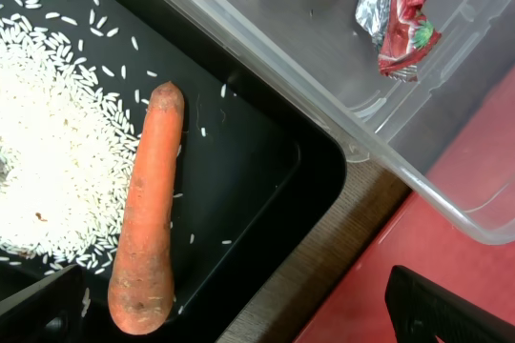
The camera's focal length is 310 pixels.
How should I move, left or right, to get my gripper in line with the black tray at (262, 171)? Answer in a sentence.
Compared with the jaws, the black tray at (262, 171) is off to the right.
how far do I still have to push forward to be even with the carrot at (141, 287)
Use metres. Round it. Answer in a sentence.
Along the gripper's pointing direction, the carrot at (141, 287) lies ahead of the fingertips by 0.05 m.
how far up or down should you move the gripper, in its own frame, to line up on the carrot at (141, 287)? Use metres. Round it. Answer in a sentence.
In the end effector's frame, the vertical correction needed to align with the carrot at (141, 287) is 0.06 m down.
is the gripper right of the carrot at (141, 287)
yes
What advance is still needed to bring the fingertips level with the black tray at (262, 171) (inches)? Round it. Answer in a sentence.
The along-axis distance from the fingertips to the black tray at (262, 171) works out to 4 in.
